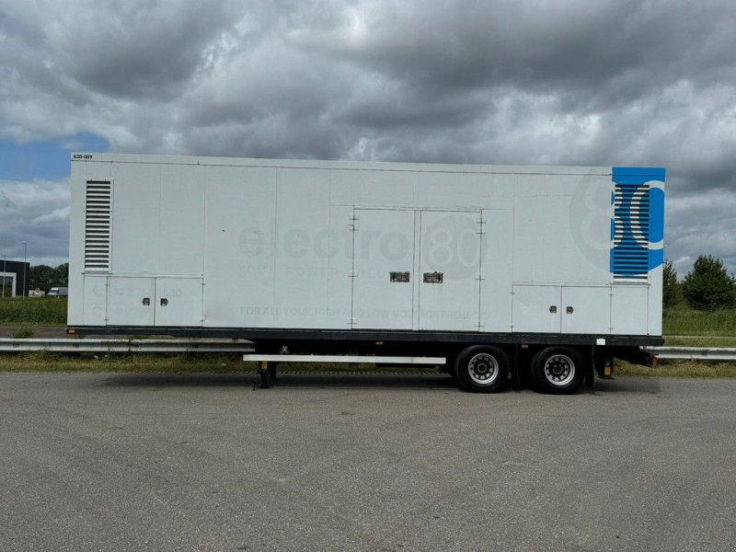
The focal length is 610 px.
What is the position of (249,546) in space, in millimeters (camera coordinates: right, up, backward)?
(-780, -1781, -4039)

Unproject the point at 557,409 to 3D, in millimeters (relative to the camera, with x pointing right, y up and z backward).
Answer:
(2766, -1949, -8914)

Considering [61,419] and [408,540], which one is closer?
[408,540]

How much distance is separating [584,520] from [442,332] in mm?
5722

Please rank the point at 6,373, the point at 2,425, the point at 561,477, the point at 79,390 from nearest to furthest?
the point at 561,477
the point at 2,425
the point at 79,390
the point at 6,373

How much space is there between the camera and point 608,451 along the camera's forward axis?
259 inches

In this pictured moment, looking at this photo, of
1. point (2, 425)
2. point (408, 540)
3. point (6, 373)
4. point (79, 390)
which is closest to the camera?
point (408, 540)

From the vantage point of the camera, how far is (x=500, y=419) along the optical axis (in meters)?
8.08

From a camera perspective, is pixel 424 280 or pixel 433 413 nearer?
pixel 433 413

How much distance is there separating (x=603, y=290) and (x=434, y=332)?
2893mm

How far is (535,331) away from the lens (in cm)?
1023

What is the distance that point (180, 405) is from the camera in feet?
29.0

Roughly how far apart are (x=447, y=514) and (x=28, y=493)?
11.1ft

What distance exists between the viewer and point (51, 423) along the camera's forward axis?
747 cm

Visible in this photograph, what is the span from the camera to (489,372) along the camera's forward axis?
10391 mm

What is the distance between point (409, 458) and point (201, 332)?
5076mm

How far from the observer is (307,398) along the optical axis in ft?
31.3

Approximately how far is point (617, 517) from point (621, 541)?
0.48 m

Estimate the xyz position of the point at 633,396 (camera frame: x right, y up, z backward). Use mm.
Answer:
(4419, -2014, -10195)

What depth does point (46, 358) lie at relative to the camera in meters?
13.4

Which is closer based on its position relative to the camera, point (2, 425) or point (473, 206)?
point (2, 425)

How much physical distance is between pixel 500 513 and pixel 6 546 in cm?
342

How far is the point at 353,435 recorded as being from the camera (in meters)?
7.06
